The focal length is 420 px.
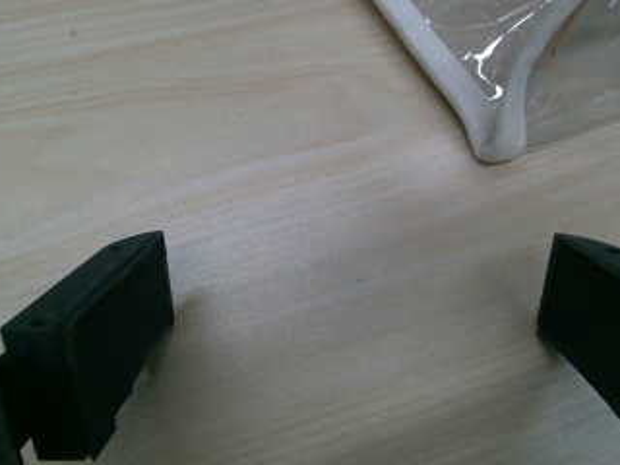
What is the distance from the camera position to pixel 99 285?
0.067 metres

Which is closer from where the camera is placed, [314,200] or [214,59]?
[314,200]

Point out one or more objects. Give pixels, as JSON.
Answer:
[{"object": "clear plastic bag", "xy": [527, 78]}]

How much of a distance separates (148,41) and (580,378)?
0.535 ft

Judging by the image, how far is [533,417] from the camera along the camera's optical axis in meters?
0.092

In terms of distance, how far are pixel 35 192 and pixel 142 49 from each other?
0.199ft

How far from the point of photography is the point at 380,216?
115mm

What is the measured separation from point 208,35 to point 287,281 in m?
0.096

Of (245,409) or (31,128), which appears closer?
(245,409)

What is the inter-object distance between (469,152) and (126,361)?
105 millimetres

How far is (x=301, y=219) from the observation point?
0.114 metres

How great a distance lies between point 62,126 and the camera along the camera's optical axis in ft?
0.426

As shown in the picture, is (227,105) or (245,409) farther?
(227,105)

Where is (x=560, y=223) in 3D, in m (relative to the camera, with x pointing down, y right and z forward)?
(-0.002, 0.069, 0.113)

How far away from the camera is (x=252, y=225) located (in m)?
0.114

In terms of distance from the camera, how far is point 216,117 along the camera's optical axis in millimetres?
131

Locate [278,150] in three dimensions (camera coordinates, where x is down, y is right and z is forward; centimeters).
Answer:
(-2.4, -0.9, 12.5)

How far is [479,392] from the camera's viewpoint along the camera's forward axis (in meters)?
0.094
